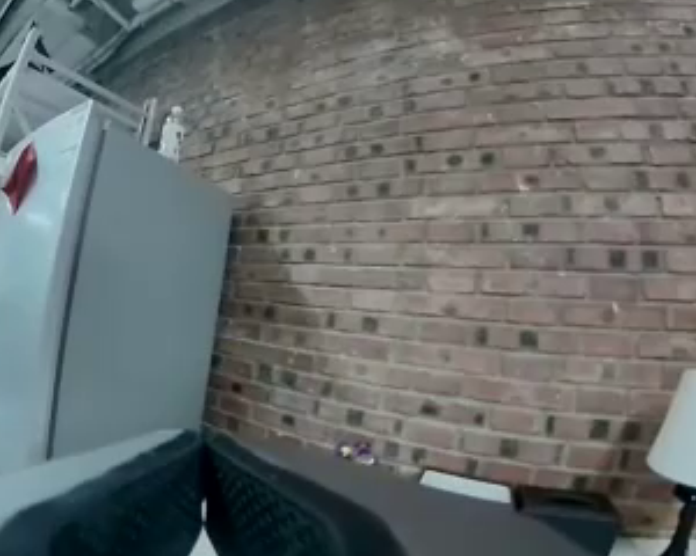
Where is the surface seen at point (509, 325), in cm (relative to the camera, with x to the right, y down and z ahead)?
(36.6, 10.6, 83.5)

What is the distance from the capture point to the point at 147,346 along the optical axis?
2.405 ft

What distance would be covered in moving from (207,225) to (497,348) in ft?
2.591

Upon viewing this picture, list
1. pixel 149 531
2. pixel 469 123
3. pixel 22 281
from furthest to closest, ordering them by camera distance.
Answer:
pixel 469 123
pixel 22 281
pixel 149 531

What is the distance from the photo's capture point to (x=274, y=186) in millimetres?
1082

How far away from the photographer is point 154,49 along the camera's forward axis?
147.9 centimetres

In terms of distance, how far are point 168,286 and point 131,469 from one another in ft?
2.677

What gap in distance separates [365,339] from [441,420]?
0.867 feet

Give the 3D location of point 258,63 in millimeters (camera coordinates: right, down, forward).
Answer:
(-286, -818, 1189)

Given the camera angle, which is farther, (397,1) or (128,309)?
(397,1)

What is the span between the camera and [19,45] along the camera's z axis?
128.9 cm

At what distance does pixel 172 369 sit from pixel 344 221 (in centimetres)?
61.5

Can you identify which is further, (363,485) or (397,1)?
(397,1)

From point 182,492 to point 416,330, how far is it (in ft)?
2.747

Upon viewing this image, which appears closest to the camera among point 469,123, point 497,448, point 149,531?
point 149,531

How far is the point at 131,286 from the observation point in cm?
67.1

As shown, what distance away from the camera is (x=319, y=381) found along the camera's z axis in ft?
3.101

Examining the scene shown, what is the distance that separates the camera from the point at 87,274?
558 mm

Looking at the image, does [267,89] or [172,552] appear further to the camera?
[267,89]

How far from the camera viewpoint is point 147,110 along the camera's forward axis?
49.97 inches

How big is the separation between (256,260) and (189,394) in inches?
17.77

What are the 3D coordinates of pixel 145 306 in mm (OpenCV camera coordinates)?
(-458, 74, 718)

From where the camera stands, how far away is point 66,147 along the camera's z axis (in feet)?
1.738
